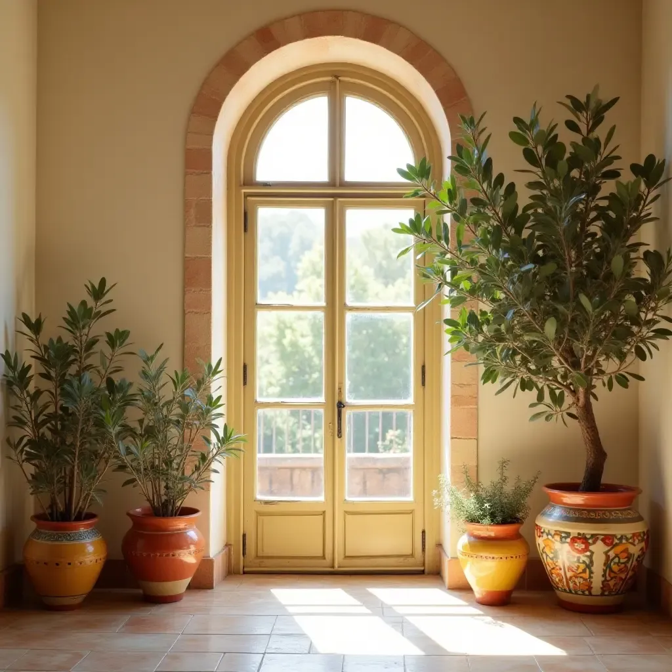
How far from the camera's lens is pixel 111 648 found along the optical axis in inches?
147

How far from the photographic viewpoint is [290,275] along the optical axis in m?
5.25

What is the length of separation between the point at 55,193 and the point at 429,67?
2162 millimetres

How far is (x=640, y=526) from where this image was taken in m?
4.22

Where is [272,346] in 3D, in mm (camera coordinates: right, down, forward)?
(-375, 64, 5250)

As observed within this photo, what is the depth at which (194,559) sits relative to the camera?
14.7ft

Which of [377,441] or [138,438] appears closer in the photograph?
[138,438]

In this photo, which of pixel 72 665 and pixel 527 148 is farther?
pixel 527 148

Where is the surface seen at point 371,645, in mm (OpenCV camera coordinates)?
(151, 1332, 3820)

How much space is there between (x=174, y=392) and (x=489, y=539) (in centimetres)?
175

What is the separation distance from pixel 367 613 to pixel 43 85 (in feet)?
10.8

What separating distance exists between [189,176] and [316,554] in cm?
229

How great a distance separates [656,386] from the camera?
14.7 ft

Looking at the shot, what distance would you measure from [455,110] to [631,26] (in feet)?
3.48

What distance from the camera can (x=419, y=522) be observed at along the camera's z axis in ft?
17.0

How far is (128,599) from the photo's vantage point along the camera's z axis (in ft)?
15.0

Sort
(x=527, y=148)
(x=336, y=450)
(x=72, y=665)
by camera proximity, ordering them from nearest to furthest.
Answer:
1. (x=72, y=665)
2. (x=527, y=148)
3. (x=336, y=450)

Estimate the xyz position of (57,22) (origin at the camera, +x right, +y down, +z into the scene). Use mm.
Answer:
(-1536, -1728, 4895)

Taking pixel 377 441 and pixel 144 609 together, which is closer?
pixel 144 609

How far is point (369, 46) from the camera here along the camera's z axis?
4.93 metres

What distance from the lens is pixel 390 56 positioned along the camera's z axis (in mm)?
4934

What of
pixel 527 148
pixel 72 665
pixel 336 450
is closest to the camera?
pixel 72 665

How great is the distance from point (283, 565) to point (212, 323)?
151cm
